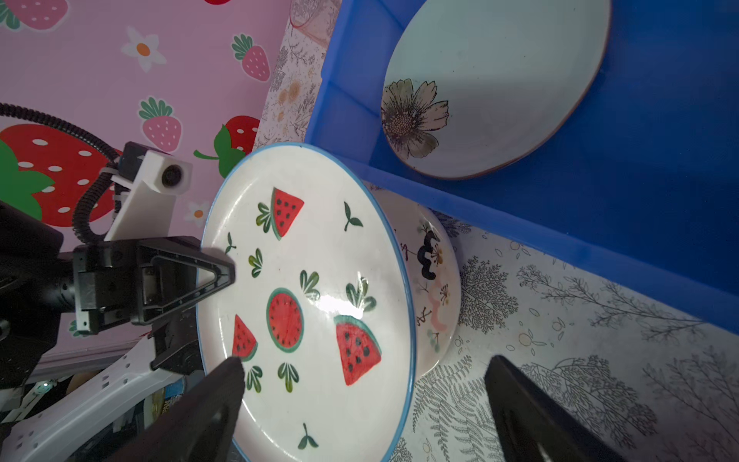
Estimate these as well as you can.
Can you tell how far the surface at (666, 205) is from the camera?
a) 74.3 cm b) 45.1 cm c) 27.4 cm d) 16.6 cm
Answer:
d) 16.6 cm
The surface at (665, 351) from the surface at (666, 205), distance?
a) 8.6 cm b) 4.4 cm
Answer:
a) 8.6 cm
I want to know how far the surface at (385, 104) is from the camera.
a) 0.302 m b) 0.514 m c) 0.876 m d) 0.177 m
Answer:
a) 0.302 m
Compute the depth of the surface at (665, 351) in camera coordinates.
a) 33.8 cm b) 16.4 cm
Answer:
b) 16.4 cm
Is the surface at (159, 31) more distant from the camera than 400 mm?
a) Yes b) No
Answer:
a) Yes
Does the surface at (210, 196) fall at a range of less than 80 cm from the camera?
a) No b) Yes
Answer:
b) Yes
